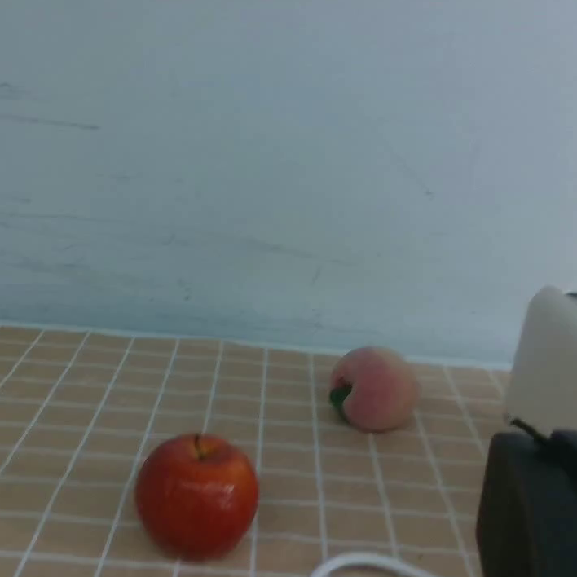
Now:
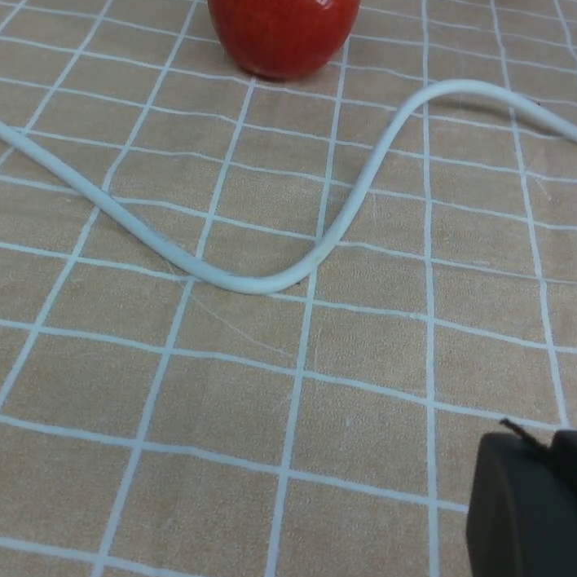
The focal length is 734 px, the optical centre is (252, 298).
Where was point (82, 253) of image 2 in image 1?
out of view
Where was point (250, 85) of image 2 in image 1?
[175, 569]
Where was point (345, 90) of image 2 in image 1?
[256, 562]
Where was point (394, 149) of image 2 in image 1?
out of view
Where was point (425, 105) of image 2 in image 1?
[326, 576]
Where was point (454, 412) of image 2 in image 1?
out of view
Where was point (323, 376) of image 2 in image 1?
out of view
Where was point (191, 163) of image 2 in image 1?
out of view
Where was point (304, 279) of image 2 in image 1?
out of view
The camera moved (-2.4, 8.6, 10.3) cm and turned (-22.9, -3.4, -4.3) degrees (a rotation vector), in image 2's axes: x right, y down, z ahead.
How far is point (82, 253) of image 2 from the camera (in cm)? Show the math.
Same point in image 1: out of view, so can't triangulate
Depth ≈ 28.1 cm
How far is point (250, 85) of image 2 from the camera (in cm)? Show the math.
Same point in image 1: (175, 569)
Lens distortion: small
With the camera's turn undone = (175, 569) rotated by (22.9, 3.4, 4.3) degrees = (215, 259)
Shift in y = 259 - 85 = 174 px
Pixels from centre = 259 - 298 = -39 px
Depth = (focal length · move down - pixels from centre · move ahead) / shift = (734 · 8.6 - (-39) · 10.3) / 174 = (6312.4 - (-401.7)) / 174 = 6714.1 / 174 = 38.6 cm
